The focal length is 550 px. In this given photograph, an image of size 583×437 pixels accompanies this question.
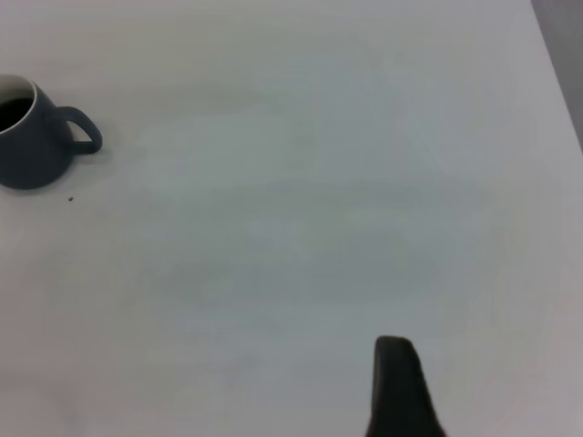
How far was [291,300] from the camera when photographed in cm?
51.0

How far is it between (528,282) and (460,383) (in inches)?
4.75

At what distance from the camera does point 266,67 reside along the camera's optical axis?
2.156ft

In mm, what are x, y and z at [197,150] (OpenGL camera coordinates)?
(-96, 78, -598)

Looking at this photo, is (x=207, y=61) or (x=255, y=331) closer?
(x=255, y=331)

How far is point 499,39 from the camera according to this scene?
0.673m

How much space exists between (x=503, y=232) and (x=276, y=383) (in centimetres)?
26.3

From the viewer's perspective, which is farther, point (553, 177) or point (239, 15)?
point (239, 15)

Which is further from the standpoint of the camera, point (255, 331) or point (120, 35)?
point (120, 35)

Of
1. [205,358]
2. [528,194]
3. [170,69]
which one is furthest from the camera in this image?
[170,69]

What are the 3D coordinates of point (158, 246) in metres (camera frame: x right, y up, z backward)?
(-0.124, -0.022, -0.540)

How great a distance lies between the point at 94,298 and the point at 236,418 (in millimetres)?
173

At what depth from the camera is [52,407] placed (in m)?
0.464

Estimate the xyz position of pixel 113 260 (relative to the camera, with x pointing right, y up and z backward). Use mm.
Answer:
(-166, -36, -533)

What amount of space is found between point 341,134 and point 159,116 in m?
0.203

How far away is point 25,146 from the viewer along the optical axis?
0.521m

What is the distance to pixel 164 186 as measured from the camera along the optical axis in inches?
22.65

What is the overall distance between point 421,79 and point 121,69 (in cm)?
35.0

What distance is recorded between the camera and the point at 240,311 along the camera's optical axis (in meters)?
0.505

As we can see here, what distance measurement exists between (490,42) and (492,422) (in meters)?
0.444

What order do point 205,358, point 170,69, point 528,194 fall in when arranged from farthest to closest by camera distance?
point 170,69 → point 528,194 → point 205,358

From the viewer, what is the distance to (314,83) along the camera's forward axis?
643 millimetres

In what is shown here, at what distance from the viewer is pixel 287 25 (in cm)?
69.3
